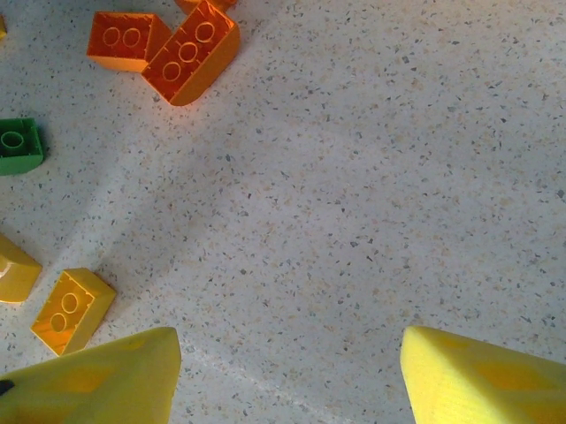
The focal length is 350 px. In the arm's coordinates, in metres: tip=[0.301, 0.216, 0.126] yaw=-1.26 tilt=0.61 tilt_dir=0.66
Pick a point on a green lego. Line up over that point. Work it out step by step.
Green lego: at (20, 145)
Where the gripper would land: (333, 294)
Error right in the image ≈ -0.220 m
Error up in the image ≈ 0.103 m
Image right, in the arm's axes = (cos(yaw), sin(yaw)) = (cos(-1.26), sin(-1.26)) = (0.306, -0.952)
Image up, in the arm's axes = (-sin(yaw), cos(yaw)) = (0.952, 0.306)
Move = error right × image right + error up × image up = -0.220 × (0.306, -0.952) + 0.103 × (0.952, 0.306) = (0.031, 0.241) m
New position = tip + move = (0.301, 0.216) + (0.031, 0.241) = (0.332, 0.457) m
Length of the move = √(0.031² + 0.241²) = 0.243 m
Lined up before the move (within 0.02 m)? 0.243 ≥ 0.02, so no
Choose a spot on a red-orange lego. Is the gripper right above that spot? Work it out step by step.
Red-orange lego: at (126, 40)
Where the gripper would land: (333, 294)
Error right in the image ≈ -0.130 m
Error up in the image ≈ 0.166 m
Image right, in the arm's axes = (cos(yaw), sin(yaw)) = (cos(-1.26), sin(-1.26)) = (0.306, -0.952)
Image up, in the arm's axes = (-sin(yaw), cos(yaw)) = (0.952, 0.306)
Move = error right × image right + error up × image up = -0.130 × (0.306, -0.952) + 0.166 × (0.952, 0.306) = (0.118, 0.175) m
New position = tip + move = (0.301, 0.216) + (0.118, 0.175) = (0.419, 0.391) m
Length of the move = √(0.118² + 0.175²) = 0.211 m
Lined up (within 0.02 m)? 0.211 ≥ 0.02, so no
